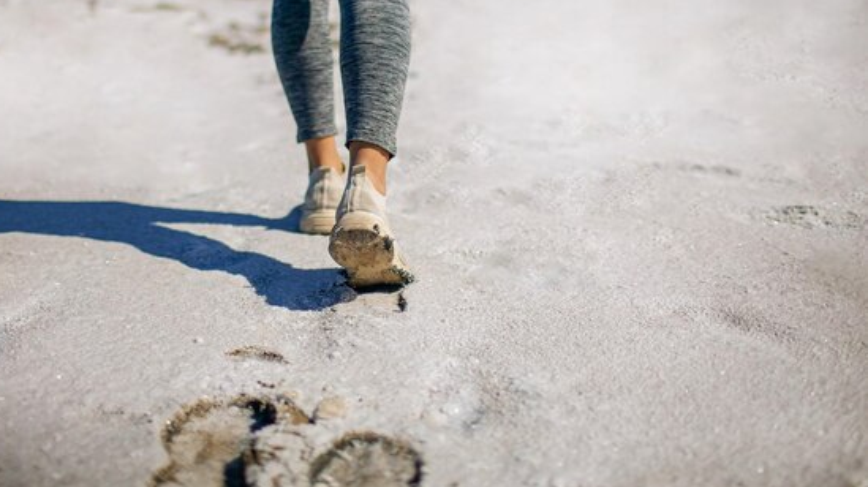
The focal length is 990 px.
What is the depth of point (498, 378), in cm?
144.3
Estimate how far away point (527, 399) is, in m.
1.397
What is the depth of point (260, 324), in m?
1.598
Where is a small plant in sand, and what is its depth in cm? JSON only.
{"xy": [244, 37], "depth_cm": 470.2}
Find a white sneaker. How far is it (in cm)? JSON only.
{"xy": [366, 236], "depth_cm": 157.8}
